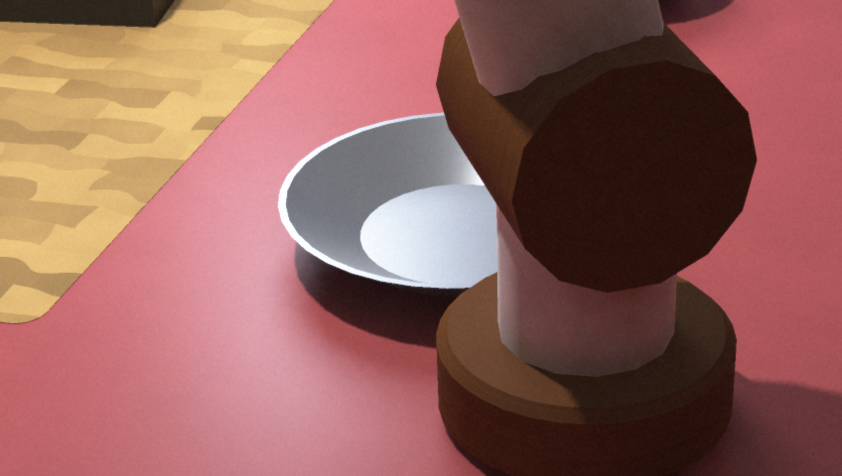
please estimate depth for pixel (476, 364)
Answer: 25.1 in
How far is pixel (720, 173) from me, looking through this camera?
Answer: 23.0 in
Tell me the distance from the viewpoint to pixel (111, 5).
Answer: 38.8 in
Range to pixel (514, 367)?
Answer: 25.0 in
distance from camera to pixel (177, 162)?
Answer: 33.5 in
